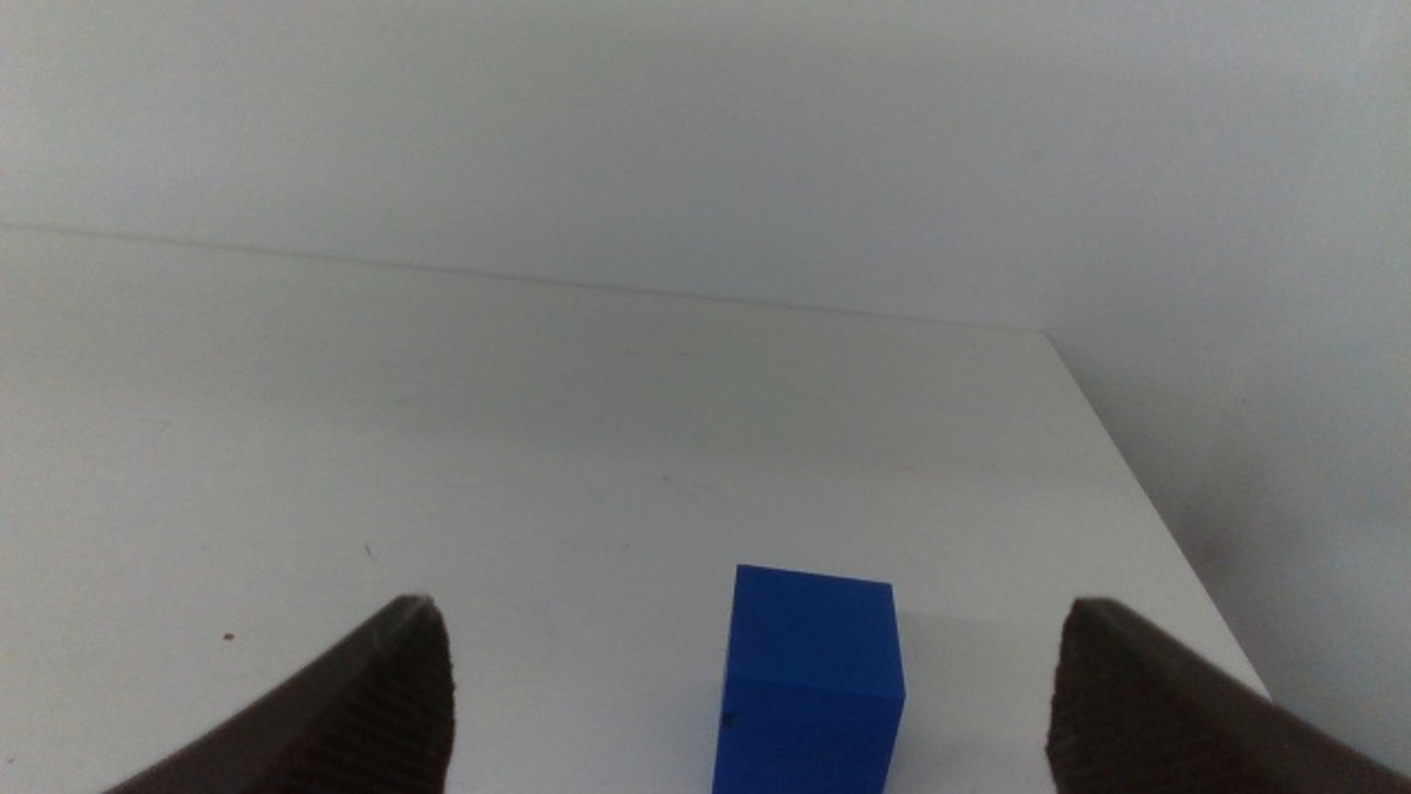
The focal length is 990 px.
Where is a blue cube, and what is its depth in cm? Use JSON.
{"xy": [816, 691], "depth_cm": 26.3}
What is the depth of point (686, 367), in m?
0.56
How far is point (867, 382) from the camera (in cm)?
55.8
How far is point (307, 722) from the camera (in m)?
0.09
